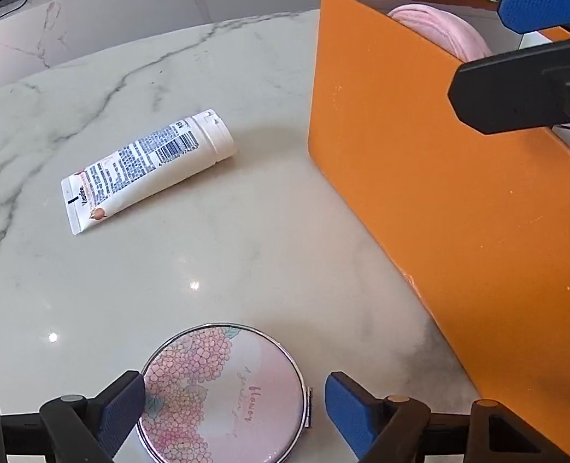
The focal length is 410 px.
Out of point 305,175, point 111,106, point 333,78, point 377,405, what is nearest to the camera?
point 377,405

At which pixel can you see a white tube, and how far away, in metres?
(148, 170), 0.231 metres

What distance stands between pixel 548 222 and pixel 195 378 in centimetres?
13.5

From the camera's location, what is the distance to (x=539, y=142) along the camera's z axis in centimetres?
11.1

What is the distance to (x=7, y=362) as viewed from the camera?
0.532ft

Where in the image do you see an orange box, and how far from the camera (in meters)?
(481, 203), 0.145 meters

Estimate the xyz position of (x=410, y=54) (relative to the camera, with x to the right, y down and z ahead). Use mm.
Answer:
(53, -74, 152)

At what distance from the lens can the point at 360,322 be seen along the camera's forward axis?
0.633 feet

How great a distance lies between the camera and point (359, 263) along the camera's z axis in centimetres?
21.7

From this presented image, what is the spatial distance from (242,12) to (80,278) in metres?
1.381

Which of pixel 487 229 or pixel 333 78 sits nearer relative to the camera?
pixel 487 229

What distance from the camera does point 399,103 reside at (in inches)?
6.71

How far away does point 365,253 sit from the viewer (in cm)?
22.2

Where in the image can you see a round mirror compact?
(222, 404)

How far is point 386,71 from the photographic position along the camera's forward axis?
17.1 centimetres

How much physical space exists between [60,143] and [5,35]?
109.4 cm

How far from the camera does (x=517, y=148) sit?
4.73 inches

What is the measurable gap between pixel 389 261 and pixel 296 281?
54 mm

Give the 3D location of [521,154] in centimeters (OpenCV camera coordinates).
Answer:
(8.0, -2.8, 11.9)

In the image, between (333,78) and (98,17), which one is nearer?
(333,78)
